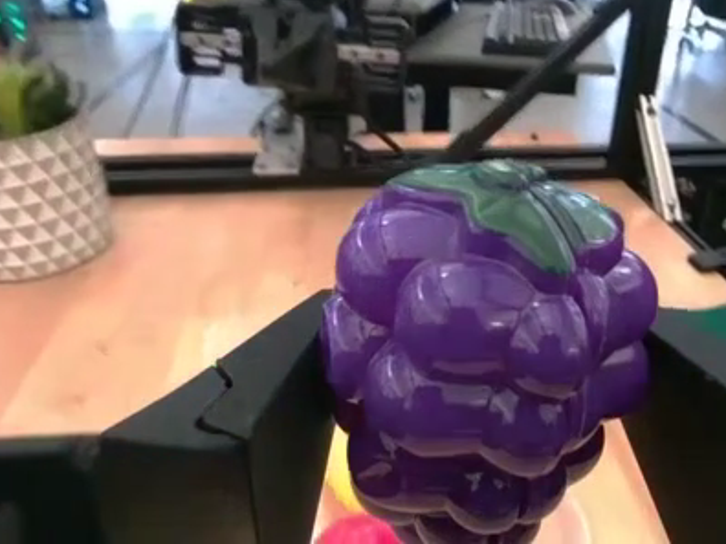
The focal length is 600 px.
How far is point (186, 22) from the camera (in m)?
0.459
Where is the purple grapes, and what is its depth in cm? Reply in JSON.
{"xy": [483, 363], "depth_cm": 7.3}
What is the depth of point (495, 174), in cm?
9.2
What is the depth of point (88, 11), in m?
4.291
